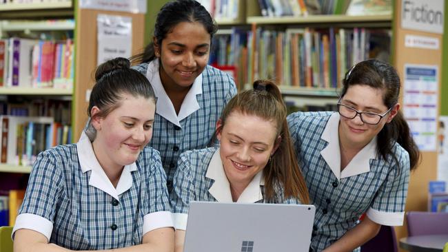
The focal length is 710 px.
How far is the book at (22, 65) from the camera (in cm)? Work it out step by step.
Opposite edges: (23, 38), (19, 86)
Real span ≈ 27.8 cm
Span in the image = √((23 − 19)² + (86 − 38)²) = 48 px
Depth = focal length × real span / span in the image = 710 × 27.8 / 48 = 411.2 cm
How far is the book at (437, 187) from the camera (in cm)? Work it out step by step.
Opposite edges: (428, 187), (446, 187)
Real span ≈ 10.9 cm
Span in the image = 446 − 428 = 18 px
Depth = focal length × real span / span in the image = 710 × 10.9 / 18 = 429.9 cm
